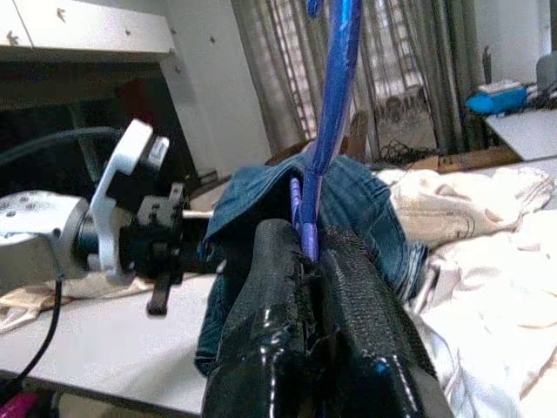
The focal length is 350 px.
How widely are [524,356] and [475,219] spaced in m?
0.20

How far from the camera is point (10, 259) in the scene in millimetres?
245

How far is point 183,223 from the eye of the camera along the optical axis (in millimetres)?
281

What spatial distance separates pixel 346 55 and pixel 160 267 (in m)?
0.25

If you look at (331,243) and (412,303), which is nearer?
(331,243)

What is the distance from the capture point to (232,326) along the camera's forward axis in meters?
0.06

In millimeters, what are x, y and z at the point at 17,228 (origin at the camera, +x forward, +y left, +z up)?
(248, 185, -17)

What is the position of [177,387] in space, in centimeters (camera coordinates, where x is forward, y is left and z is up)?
(36.4, 10.4, -19.0)

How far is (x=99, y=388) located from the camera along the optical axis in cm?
41.2

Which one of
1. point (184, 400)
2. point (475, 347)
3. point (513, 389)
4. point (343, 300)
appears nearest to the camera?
point (343, 300)

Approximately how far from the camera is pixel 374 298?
0.06m

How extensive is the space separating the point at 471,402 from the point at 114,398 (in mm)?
362

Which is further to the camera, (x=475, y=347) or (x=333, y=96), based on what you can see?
(x=475, y=347)

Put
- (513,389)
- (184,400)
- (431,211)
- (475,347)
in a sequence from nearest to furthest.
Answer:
(513,389) → (475,347) → (184,400) → (431,211)

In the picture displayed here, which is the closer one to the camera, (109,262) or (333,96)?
(333,96)

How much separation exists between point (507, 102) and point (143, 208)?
137.5 cm

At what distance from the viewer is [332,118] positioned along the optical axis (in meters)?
0.07

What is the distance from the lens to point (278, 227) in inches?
3.48

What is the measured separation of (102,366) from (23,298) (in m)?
0.42

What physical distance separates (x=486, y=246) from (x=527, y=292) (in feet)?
0.37

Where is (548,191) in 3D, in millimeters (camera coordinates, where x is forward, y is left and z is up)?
(516, -403, 21)

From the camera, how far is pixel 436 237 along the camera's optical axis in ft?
1.34

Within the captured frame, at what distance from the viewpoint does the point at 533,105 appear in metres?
1.18
